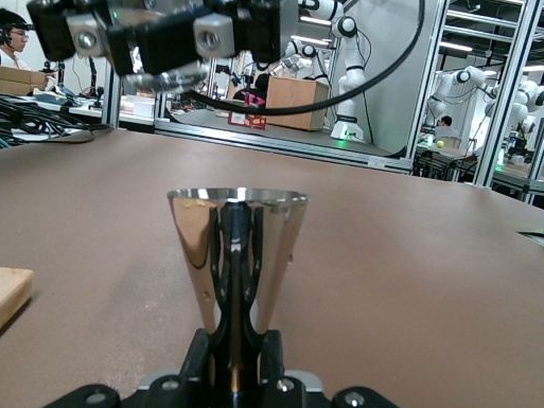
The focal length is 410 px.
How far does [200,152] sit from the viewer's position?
1.064 meters

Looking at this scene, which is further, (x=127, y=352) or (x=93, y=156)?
(x=93, y=156)

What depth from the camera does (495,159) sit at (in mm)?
1317

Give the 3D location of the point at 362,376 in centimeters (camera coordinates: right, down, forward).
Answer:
(5.5, 10.5, 25.1)

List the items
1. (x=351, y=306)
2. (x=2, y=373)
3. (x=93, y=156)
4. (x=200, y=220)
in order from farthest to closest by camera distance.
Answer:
(x=93, y=156) → (x=351, y=306) → (x=2, y=373) → (x=200, y=220)

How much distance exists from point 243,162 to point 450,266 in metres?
0.623

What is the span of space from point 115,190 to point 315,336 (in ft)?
1.283

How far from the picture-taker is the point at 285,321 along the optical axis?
298 millimetres

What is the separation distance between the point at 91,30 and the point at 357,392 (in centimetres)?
22.8

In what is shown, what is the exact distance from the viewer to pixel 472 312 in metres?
0.372

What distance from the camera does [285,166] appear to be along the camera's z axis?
1054 millimetres

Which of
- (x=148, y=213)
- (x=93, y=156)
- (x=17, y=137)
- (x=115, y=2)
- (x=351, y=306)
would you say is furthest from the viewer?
(x=17, y=137)

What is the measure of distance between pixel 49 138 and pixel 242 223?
0.983 m

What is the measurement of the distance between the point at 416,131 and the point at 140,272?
180.3 cm

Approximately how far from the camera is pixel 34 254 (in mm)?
331

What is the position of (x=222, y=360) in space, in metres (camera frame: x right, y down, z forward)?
(-0.015, 0.048, 0.126)

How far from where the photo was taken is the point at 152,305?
288 mm

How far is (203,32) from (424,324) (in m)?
0.271

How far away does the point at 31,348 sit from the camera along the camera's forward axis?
0.223m

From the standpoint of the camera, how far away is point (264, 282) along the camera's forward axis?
116 millimetres

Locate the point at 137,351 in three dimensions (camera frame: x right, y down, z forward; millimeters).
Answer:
(-78, 86, 237)

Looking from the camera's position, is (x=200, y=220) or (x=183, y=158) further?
(x=183, y=158)

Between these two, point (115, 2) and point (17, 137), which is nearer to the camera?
point (115, 2)
